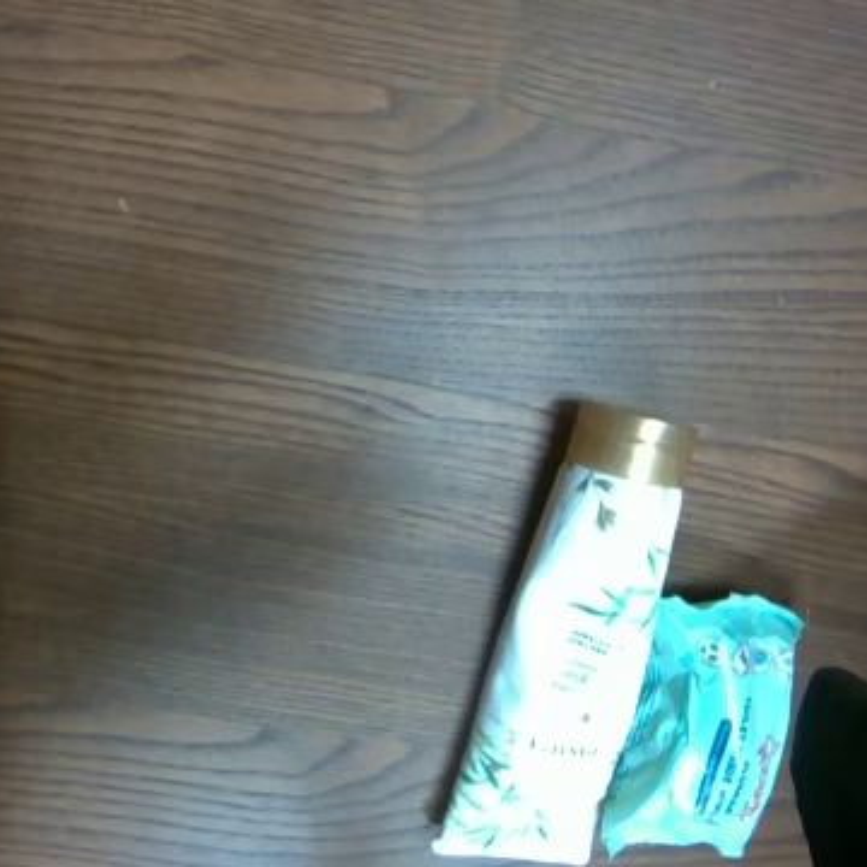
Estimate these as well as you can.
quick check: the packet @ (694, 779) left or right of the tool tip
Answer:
right
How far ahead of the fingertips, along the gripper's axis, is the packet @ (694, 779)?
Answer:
6.4 inches
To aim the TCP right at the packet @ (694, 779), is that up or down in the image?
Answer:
down
